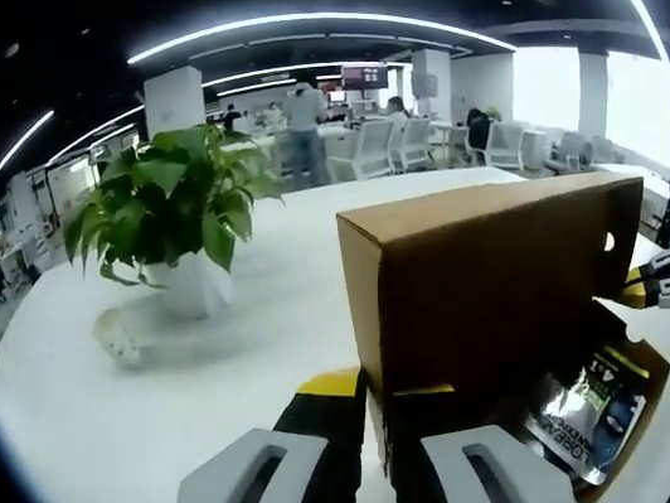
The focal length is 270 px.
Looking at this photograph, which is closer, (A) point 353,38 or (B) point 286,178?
(B) point 286,178

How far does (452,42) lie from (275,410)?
6919mm

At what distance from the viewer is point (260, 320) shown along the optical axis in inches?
15.76

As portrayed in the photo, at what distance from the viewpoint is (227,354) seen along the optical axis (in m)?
0.343

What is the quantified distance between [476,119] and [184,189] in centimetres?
326.4

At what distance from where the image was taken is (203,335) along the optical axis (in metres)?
0.379

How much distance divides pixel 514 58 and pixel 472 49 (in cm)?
118.5

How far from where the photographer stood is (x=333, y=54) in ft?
17.099

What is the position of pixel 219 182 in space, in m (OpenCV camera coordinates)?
(-0.171, -0.100, 0.361)

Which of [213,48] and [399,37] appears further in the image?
[399,37]

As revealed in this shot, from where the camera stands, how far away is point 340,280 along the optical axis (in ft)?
1.527

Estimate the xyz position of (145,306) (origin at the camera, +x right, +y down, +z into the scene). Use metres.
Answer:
(-0.404, 0.113, 0.453)

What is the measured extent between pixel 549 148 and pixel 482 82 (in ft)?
8.740

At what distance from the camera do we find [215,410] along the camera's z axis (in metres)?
0.265

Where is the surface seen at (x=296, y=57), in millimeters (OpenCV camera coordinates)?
(-1049, -4481, 5026)

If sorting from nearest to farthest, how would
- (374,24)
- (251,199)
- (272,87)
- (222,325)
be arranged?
(222,325)
(251,199)
(374,24)
(272,87)

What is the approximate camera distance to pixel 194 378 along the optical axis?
0.307m

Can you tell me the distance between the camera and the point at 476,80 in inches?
188.20

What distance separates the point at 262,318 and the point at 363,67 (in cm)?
351.5

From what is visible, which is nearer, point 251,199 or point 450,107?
point 251,199

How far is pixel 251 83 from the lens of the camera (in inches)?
209.31

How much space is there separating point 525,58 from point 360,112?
4147mm

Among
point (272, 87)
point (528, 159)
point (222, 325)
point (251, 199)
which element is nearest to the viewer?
point (222, 325)
